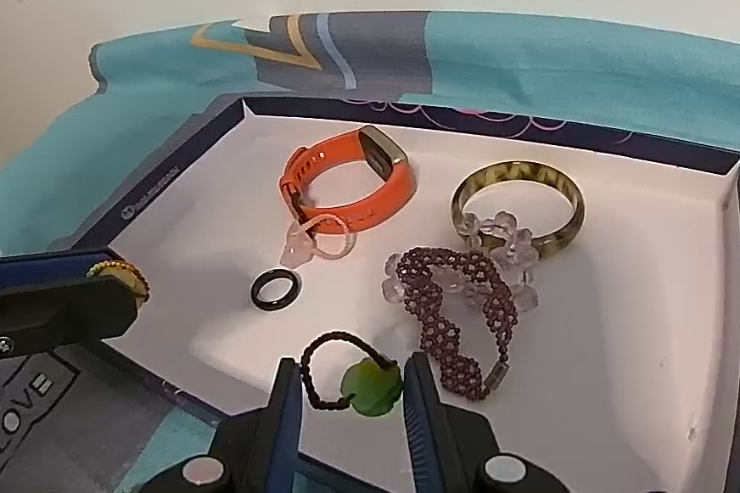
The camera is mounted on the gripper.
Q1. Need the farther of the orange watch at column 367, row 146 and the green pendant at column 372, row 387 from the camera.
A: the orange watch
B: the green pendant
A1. A

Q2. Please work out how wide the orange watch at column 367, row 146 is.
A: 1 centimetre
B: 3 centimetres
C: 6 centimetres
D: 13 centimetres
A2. C

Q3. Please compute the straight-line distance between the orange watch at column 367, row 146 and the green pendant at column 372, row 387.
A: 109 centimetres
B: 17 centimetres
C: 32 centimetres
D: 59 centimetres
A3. B

